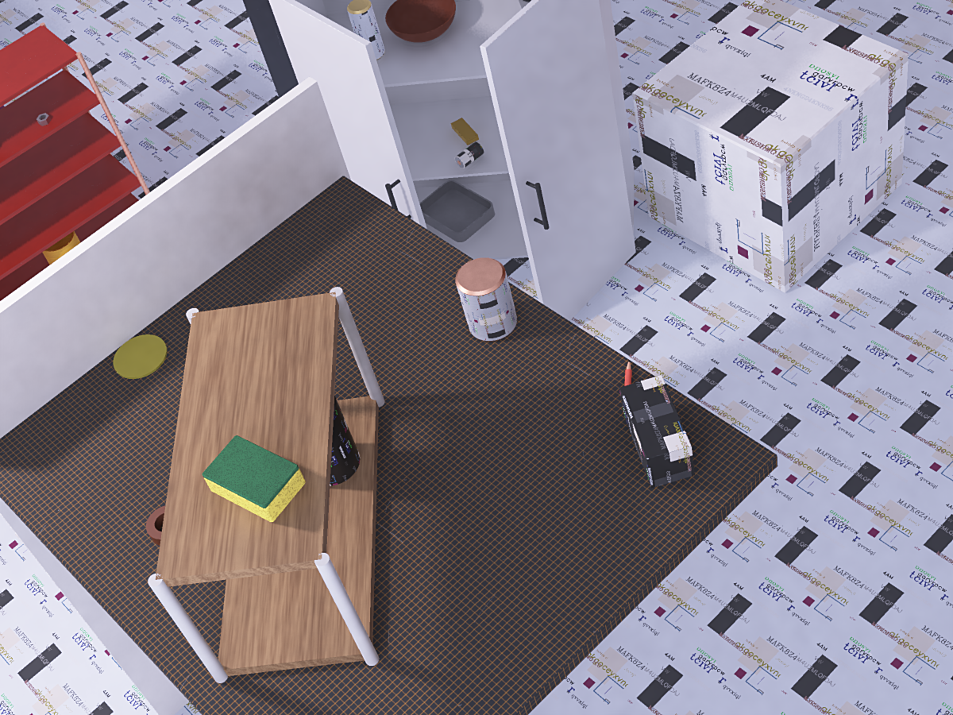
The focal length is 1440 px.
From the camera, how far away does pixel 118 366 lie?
7.361 ft

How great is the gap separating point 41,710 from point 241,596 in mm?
1212

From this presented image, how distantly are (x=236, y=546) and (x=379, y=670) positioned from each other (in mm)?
272

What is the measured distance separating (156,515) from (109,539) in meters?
0.080

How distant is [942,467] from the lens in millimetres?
2877

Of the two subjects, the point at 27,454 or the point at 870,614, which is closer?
the point at 27,454

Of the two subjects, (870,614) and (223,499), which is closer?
(223,499)

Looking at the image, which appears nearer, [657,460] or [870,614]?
[657,460]

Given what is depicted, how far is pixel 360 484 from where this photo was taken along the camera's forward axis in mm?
1993

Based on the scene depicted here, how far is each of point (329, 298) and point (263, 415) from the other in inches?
7.91

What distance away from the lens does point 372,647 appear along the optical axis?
71.16 inches

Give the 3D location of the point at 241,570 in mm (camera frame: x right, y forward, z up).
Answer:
(-271, 1664, -246)

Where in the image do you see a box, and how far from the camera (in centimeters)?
(657, 431), 189.4 centimeters

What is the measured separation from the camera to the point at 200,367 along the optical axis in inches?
74.00

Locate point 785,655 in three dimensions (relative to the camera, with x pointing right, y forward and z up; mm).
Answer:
(576, 2682, -556)

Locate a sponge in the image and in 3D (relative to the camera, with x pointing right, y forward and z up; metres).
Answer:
(254, 478), at (-0.262, 1.699, -0.143)

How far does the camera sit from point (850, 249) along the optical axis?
3287 mm

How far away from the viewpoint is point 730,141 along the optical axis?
3.021 metres

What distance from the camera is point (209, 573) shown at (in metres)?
1.668
